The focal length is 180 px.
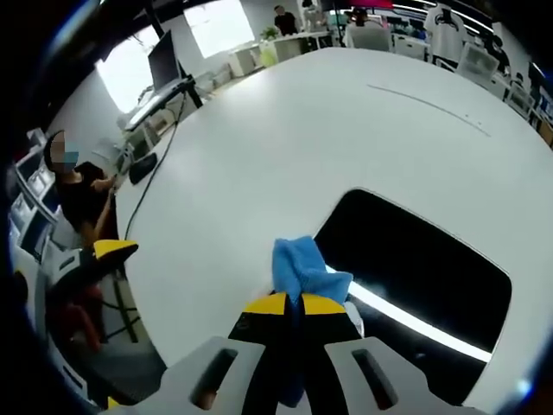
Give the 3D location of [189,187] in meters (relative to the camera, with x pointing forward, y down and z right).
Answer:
(0.252, -0.037, -0.147)

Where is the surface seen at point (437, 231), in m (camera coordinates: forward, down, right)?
(0.124, 0.018, 0.140)

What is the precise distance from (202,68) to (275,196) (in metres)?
5.041

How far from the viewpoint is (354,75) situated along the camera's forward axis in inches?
13.84

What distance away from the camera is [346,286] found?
0.367 feet

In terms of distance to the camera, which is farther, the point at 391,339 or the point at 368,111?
the point at 368,111

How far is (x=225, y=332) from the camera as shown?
0.132m

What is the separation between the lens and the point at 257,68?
140.11 inches

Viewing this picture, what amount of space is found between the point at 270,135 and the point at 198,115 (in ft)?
1.104

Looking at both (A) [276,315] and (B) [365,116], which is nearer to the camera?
(A) [276,315]

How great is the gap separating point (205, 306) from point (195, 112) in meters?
0.556

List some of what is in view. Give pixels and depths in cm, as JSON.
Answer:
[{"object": "cloth", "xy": [302, 271], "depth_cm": 11.2}]

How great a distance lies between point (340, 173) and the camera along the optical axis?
19.2 cm

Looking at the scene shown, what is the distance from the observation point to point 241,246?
0.576 feet

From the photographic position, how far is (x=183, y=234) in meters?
0.205

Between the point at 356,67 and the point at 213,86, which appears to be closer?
the point at 356,67

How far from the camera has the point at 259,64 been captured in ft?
11.354

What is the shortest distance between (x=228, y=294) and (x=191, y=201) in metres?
0.145
